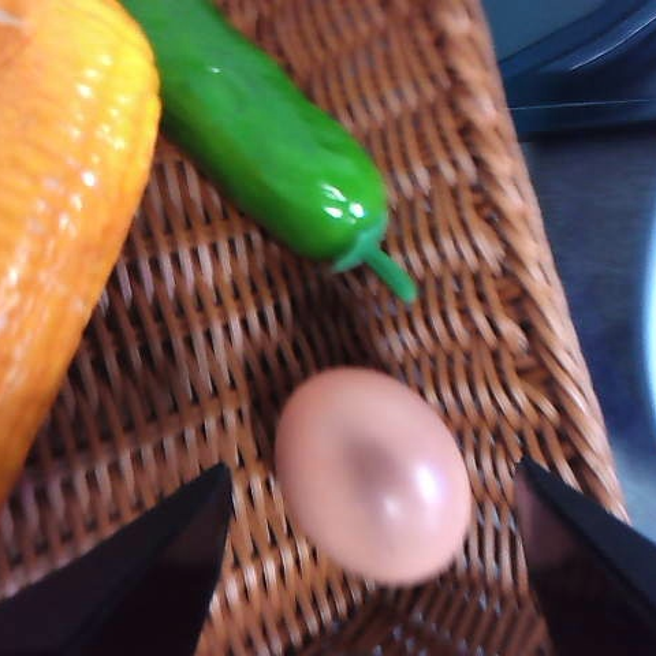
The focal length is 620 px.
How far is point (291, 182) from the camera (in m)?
0.146
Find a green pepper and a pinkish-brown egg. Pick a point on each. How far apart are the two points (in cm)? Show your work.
Green pepper: pixel (271, 137), depth ≈ 14.6 cm
Pinkish-brown egg: pixel (372, 472), depth ≈ 14.4 cm
Difference in the image plane ≈ 8.2 cm
Depth difference = 14.6 - 14.4 = 0.2 cm
Distance = √(difference in the image plane² + depth difference²) = √(8.2² + 0.2²) = 8.2 cm
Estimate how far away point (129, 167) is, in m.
0.123
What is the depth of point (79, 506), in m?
0.147
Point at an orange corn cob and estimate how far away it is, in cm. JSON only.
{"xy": [23, 233], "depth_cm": 10.5}
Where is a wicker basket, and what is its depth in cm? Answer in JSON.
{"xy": [502, 274], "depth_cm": 16.0}
